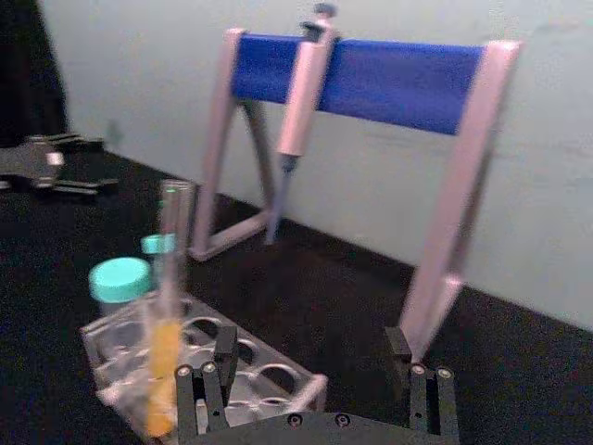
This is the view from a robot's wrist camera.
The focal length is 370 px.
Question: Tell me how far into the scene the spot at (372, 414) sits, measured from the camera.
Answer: That's 29.4 centimetres.

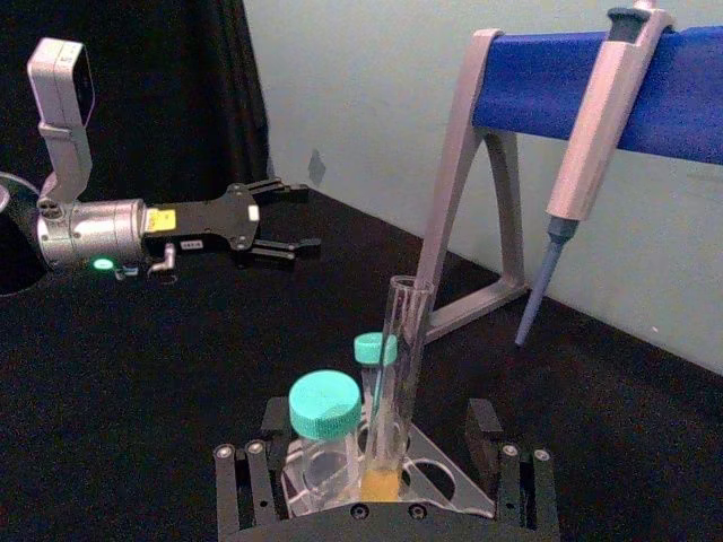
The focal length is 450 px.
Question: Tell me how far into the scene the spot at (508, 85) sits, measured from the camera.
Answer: That's 33.3 centimetres.

